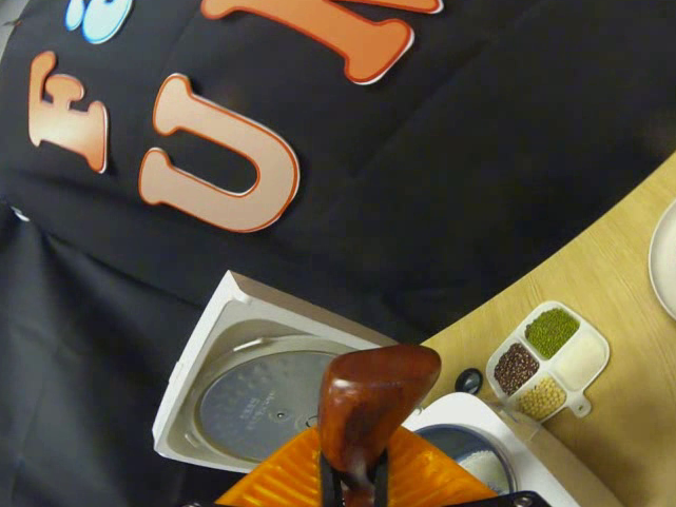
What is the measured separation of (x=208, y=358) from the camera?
224 millimetres

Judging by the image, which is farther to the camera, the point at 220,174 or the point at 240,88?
the point at 220,174

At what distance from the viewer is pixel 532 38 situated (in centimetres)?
29.7

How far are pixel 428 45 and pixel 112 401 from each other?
1.137 meters

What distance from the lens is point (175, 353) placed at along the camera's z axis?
28.62 inches

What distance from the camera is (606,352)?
0.926ft

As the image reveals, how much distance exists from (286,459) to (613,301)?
432 millimetres

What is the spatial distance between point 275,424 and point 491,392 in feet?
1.096

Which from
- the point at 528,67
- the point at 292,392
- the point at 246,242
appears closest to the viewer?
the point at 292,392

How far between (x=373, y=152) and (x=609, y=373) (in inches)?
18.02

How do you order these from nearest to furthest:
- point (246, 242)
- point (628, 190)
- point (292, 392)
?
point (292, 392), point (628, 190), point (246, 242)

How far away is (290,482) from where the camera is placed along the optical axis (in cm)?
8.4

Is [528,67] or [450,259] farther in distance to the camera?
[450,259]

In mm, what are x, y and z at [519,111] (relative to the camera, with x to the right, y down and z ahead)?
(249, -229, 382)

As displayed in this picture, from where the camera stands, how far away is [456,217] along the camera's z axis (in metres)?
0.523

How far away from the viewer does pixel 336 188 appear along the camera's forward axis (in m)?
0.526

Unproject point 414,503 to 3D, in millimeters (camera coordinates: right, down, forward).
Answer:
(22, 83, 71)

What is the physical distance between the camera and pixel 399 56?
1.191 feet

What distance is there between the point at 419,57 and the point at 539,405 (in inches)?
20.82

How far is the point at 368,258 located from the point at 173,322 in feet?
1.572

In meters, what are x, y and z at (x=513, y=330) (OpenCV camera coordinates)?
(0.277, 0.136, 0.469)

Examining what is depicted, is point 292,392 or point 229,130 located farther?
point 229,130

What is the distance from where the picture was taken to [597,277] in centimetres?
36.4
